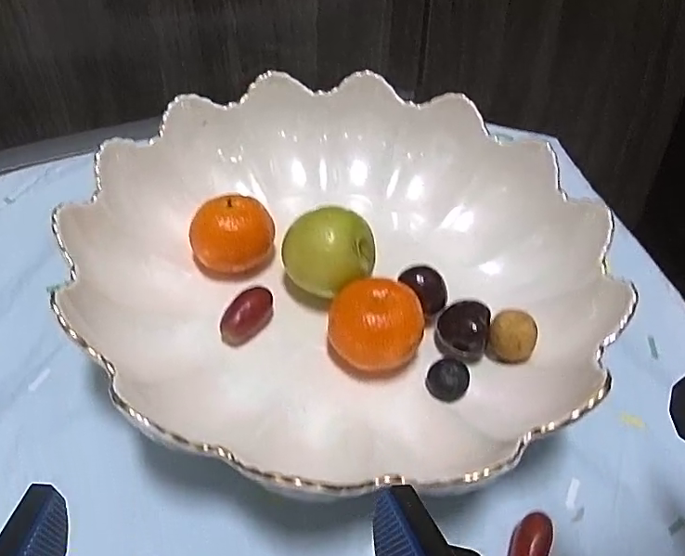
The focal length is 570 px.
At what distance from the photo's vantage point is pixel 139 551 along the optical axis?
20.8 centimetres

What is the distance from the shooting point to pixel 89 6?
17.74 inches

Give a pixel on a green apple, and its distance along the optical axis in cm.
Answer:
(329,251), 28.8 cm

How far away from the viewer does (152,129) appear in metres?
0.549

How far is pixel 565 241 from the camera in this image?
12.22 inches

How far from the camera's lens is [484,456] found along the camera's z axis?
203 millimetres

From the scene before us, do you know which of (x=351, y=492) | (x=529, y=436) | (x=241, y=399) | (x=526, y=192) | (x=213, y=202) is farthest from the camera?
(x=526, y=192)

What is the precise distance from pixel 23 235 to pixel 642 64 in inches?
30.37

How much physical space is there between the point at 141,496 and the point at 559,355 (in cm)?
20.9

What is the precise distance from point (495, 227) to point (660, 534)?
0.201 m

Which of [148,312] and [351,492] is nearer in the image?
[351,492]

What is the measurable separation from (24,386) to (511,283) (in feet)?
0.915

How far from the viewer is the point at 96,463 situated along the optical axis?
0.234 metres

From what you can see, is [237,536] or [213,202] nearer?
[237,536]

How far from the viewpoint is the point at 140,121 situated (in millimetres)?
552

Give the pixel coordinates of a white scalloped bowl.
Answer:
(550, 236)

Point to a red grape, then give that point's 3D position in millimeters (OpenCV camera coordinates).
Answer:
(246, 316), at (-48, 19, 284)

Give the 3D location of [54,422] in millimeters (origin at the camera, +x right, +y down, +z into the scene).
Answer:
(-139, 70, 246)

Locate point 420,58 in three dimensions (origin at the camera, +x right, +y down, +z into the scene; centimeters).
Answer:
(9.4, -24.3, 60.2)

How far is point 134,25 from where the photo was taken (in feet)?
1.577
